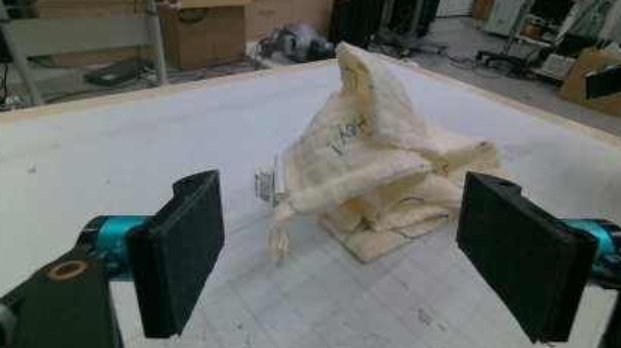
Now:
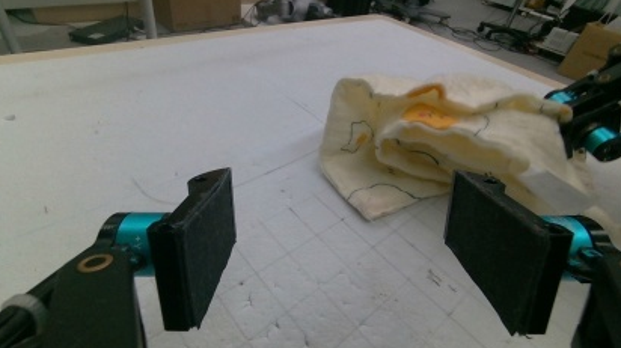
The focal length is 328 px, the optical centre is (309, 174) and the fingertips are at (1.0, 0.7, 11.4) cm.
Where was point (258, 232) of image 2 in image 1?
[256, 276]
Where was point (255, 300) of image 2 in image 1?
[253, 343]
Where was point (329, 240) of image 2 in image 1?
[323, 281]
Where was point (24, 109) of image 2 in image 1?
[44, 161]
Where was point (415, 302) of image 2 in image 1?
[405, 342]
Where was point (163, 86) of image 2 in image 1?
[170, 134]
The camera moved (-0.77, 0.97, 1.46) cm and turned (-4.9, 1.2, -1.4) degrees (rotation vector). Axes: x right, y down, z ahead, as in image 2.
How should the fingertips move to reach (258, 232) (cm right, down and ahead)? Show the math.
Match in image 1: (256, 276)
Lens distortion: small
With the camera's turn undone = (256, 276) rotated by (4.9, -1.2, 1.4) degrees = (248, 245)
Shift in y = 245 - 232 = 13 px
Pixels from centre = 245 - 174 = 71 px
Depth = (focal length × move down - pixels from centre × move ahead) / shift = (328 × 0.97 - 71 × 1.46) / 13 = (318.16 - 103.66) / 13 = 214.5 / 13 = 16.5 cm
Right of the camera = (x - centre x) × depth / focal length = (258 - 309) × 16.5 / 328 = -2.6 cm
Down from the camera = (y - centre y) × depth / focal length = (232 - 174) × 16.5 / 328 = 2.9 cm
From the fingertips = (right, down, depth) - fingertips = (-2.6, 2.9, 16.5) - (1.0, 0.7, 11.4) = (-3.6, 2.2, 5.1) cm
Between the fingers? no
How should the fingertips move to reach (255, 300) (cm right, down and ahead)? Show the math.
Match in image 1: (253, 343)
Lens distortion: small, but the parallax is too slight for a reliable depth
Estimated depth ≈ 14.5 cm
Right of the camera = (x - centre x) × depth / focal length = (255 - 309) × 14.5 / 328 = -2.4 cm
Down from the camera = (y - centre y) × depth / focal length = (300 - 174) × 14.5 / 328 = 5.6 cm
From the fingertips = (right, down, depth) - fingertips = (-2.4, 5.6, 14.5) - (1.0, 0.7, 11.4) = (-3.4, 4.9, 3.1) cm
Between the fingers? no
